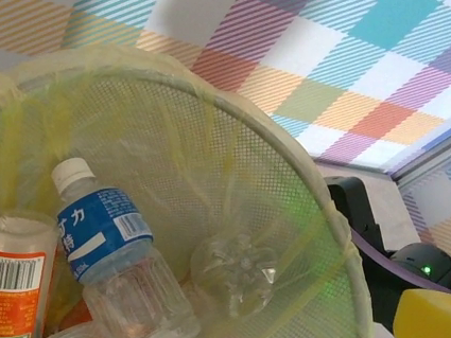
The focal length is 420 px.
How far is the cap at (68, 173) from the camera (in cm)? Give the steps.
True size ≈ 3.0 cm
Edge pixels: (53, 181), (87, 164)
Size in the image = √((87 − 53)² + (181 − 164)²) = 38 px
Distance = focal length × true size ÷ size in the image = 420 × 3.0 ÷ 38 = 33.2 cm
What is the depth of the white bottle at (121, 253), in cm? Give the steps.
True size ≈ 5.7 cm
Edge pixels: (77, 278), (151, 238)
Size in the image = √((151 − 77)² + (278 − 238)²) = 84 px
Distance = focal length × true size ÷ size in the image = 420 × 5.7 ÷ 84 = 28.5 cm
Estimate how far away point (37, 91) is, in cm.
24.6
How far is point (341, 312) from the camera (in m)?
0.271
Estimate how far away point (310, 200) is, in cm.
30.9
